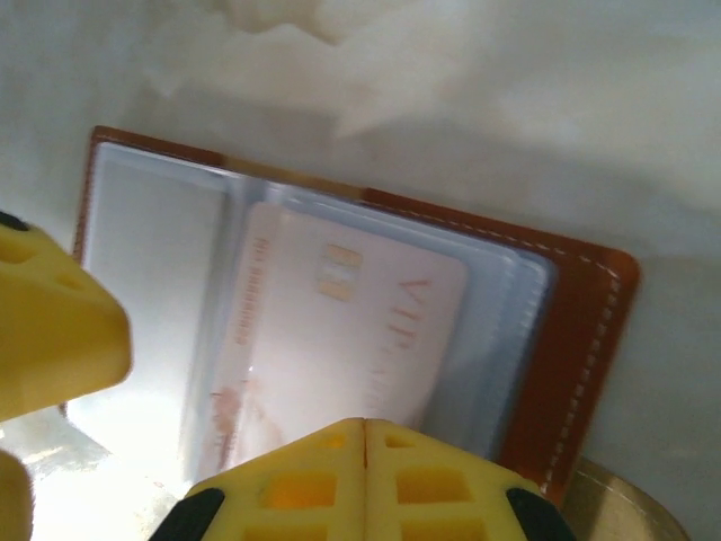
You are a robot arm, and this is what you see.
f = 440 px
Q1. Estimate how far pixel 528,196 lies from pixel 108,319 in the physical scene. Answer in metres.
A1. It comes to 0.085 m.

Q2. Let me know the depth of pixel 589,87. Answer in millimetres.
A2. 83 mm, roughly.

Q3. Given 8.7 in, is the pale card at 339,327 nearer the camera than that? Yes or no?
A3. Yes

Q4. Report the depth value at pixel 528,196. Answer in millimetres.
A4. The depth is 89 mm.

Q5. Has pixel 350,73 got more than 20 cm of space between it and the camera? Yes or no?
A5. No

